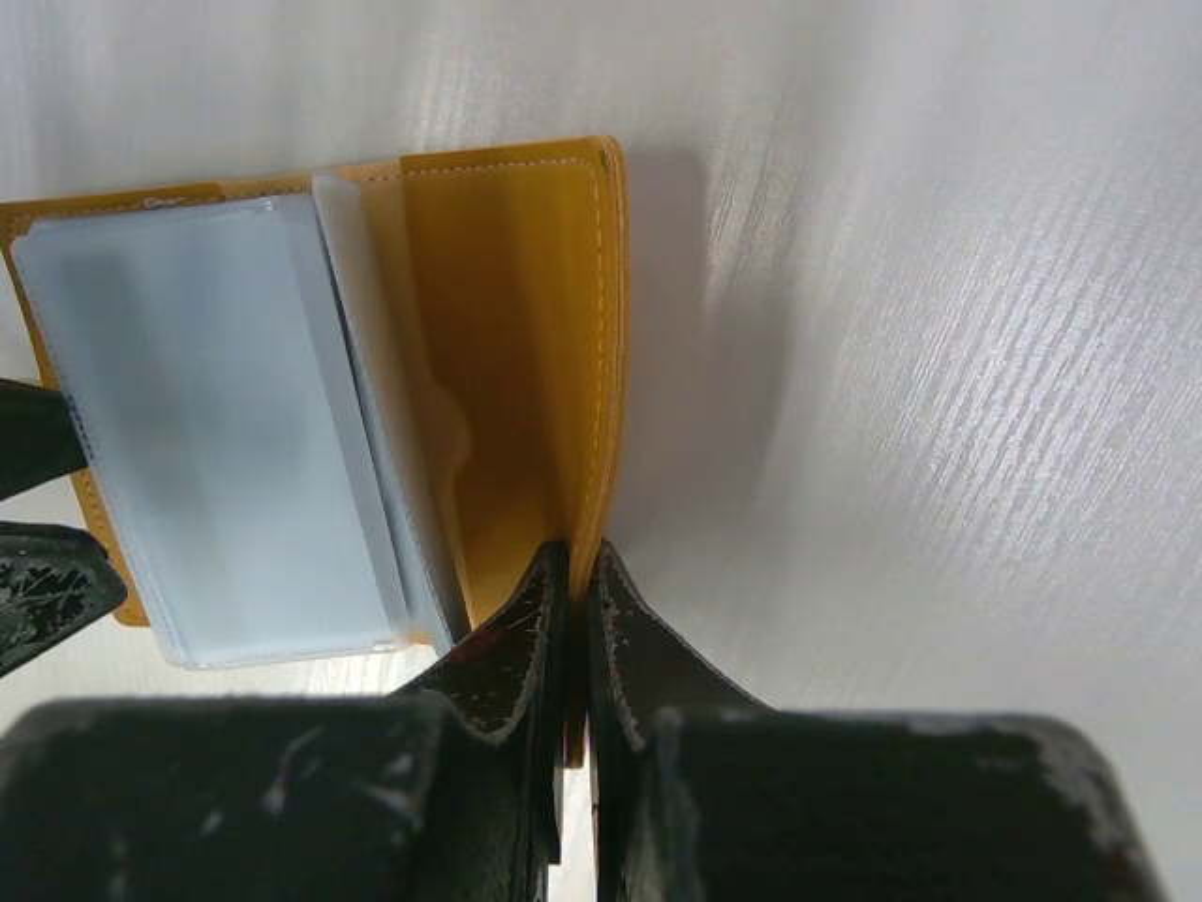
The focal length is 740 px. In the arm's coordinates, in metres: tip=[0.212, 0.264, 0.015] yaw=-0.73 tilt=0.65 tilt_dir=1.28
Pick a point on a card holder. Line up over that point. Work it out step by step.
Card holder: pixel (498, 243)
Where the gripper would land: (588, 550)
Offset right in the picture ≈ -0.017 m
Offset up in the picture ≈ 0.061 m
Picture right, in the arm's axes = (cos(yaw), sin(yaw)) = (cos(-0.73), sin(-0.73)) = (0.745, -0.667)
Picture up, in the arm's axes = (-sin(yaw), cos(yaw)) = (0.667, 0.745)
Move = offset right · picture right + offset up · picture up = -0.017 · (0.745, -0.667) + 0.061 · (0.667, 0.745) = (0.028, 0.057) m
New position = tip + move = (0.212, 0.264) + (0.028, 0.057) = (0.240, 0.321) m
Distance to move = √(0.028² + 0.057²) = 0.064 m
Lined up to begin with (within 0.02 m)? 0.064 ≥ 0.02, so no
